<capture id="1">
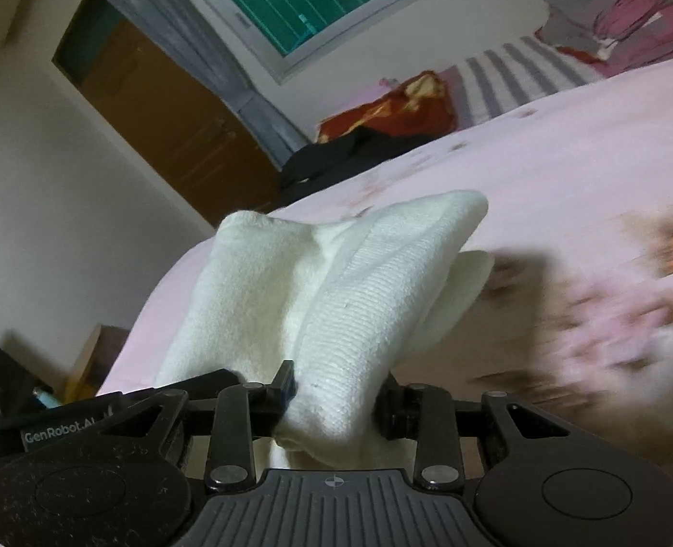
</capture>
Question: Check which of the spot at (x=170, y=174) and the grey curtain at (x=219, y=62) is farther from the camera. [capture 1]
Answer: The spot at (x=170, y=174)

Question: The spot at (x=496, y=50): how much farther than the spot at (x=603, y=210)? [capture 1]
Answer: About 107cm

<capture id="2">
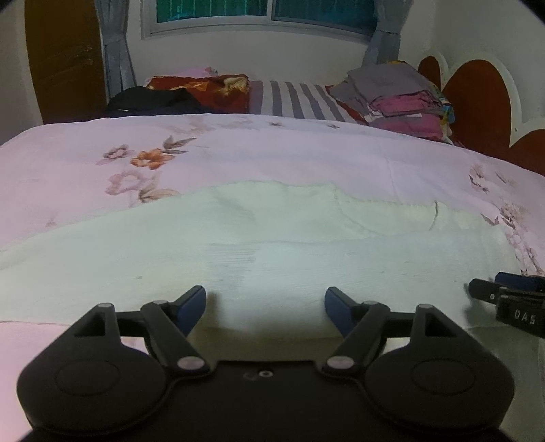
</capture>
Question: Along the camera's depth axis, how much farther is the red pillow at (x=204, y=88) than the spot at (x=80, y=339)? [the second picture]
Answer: About 99cm

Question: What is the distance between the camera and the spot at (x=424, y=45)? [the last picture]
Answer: About 121cm

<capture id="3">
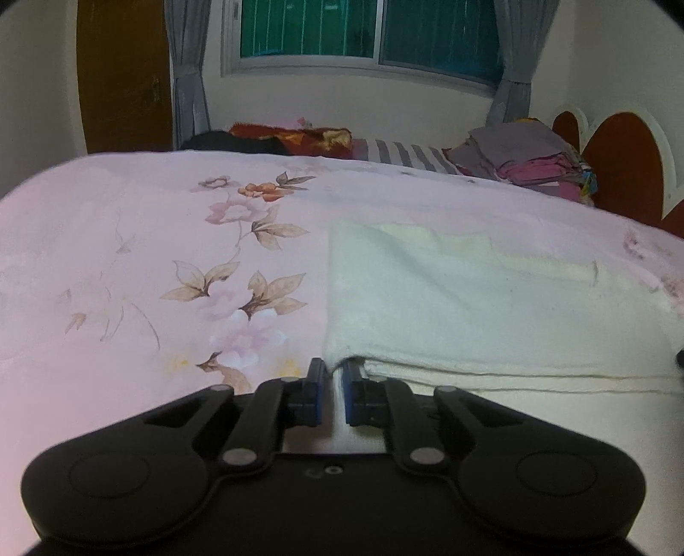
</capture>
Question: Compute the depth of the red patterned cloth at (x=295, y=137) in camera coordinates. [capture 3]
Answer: About 122cm

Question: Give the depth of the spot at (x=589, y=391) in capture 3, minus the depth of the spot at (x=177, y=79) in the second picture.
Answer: -101cm

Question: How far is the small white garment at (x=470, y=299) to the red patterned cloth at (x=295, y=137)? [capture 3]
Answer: About 123cm

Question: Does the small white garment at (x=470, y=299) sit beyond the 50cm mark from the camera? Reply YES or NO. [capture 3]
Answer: NO

